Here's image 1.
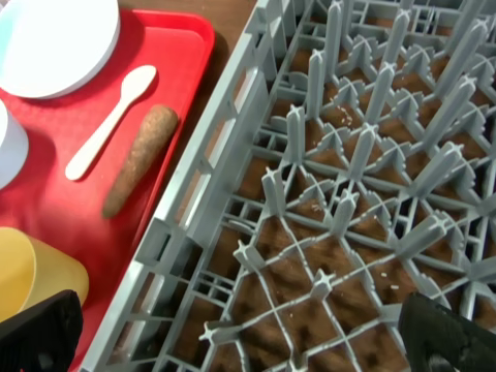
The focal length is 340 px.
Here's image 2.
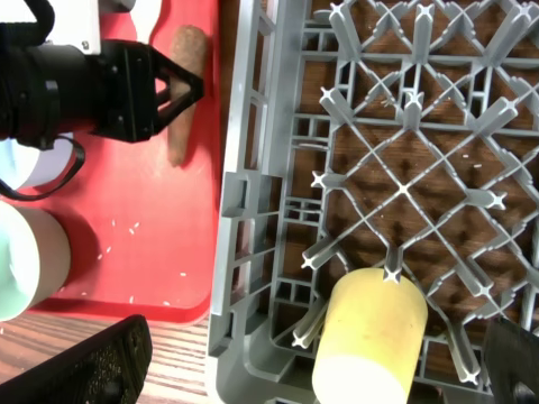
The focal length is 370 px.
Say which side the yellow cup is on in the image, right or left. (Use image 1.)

left

